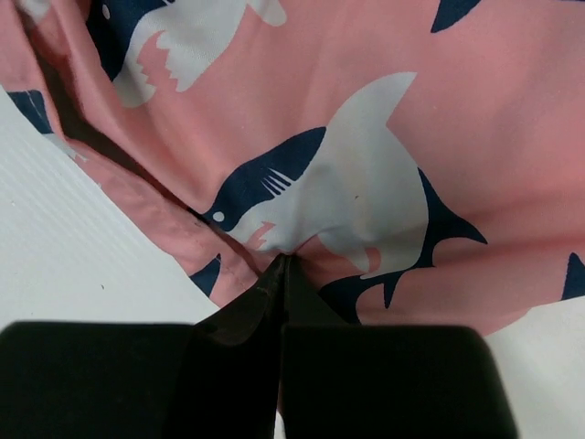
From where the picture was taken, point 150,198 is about 12.7 centimetres away.
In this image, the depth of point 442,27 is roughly 9.8 centimetres.
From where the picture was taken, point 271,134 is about 11.2 centimetres away.
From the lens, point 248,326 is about 7.8 centimetres away.
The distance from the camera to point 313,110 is 11.0 centimetres.
